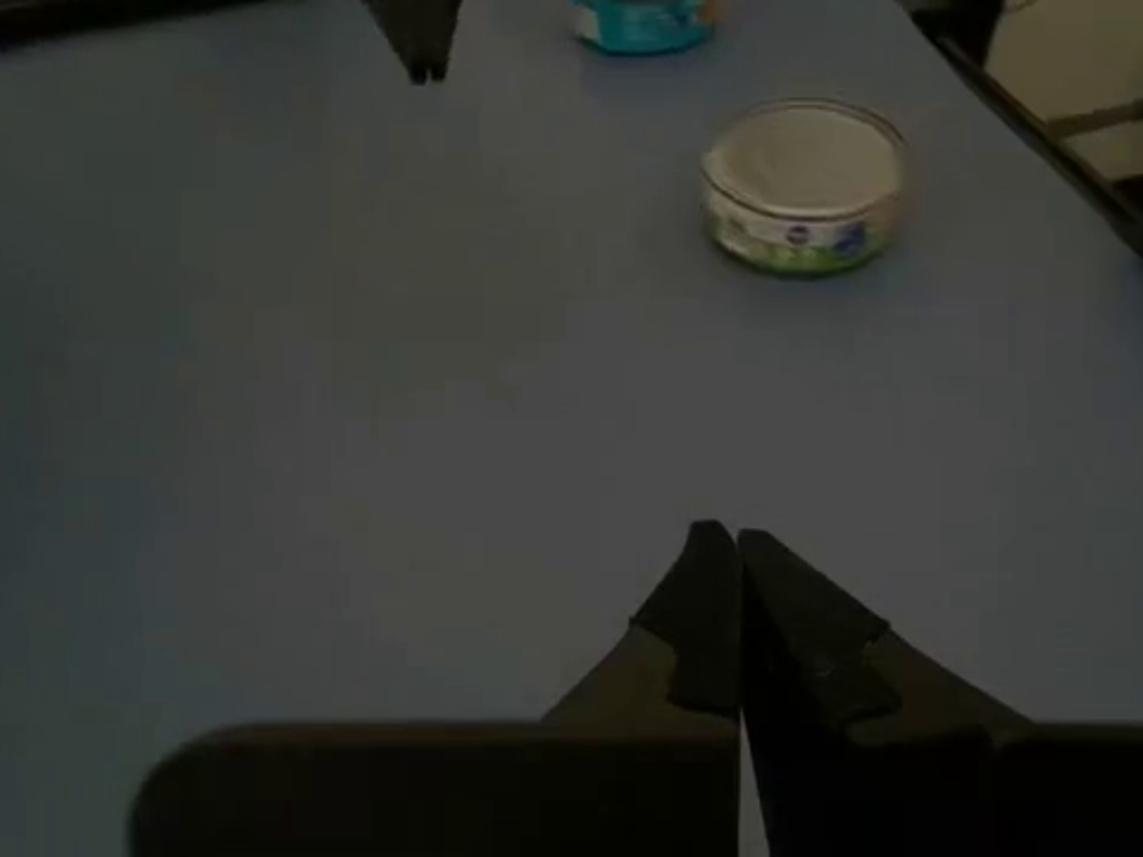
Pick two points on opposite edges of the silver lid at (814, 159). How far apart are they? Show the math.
Actual size ≈ 8.2 cm
Edge pixels: (703, 159), (903, 159)
Size in pixels = 903 - 703 = 200 px
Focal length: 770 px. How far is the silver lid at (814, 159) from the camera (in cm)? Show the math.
Depth = focal length * actual size / size in pixels = 770 * 8.2 / 200 = 31.6 cm
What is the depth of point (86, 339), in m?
0.320
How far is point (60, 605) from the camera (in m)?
0.249
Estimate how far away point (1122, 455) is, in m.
0.267
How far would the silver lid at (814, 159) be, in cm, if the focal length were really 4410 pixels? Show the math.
Depth = focal length * actual size / size in pixels = 4410 * 8.2 / 200 = 180.8 cm
